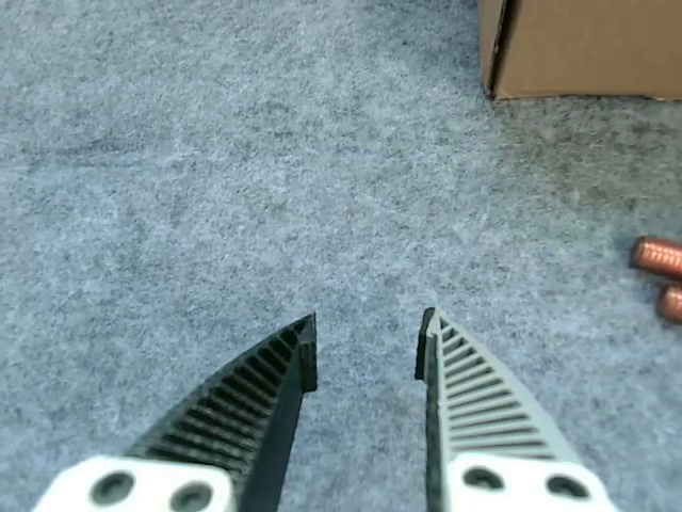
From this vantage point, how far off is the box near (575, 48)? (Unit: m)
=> I'd say 0.131 metres.
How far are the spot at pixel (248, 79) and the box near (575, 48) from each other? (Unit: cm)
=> About 10.5 centimetres, straight-line.
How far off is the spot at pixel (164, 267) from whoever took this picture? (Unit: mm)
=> Somewhere near 157 millimetres.
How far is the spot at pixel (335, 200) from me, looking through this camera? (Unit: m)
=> Somewhere near 0.154 metres.
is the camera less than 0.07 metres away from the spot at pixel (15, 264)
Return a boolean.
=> False
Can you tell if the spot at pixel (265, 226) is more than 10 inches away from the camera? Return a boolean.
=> False
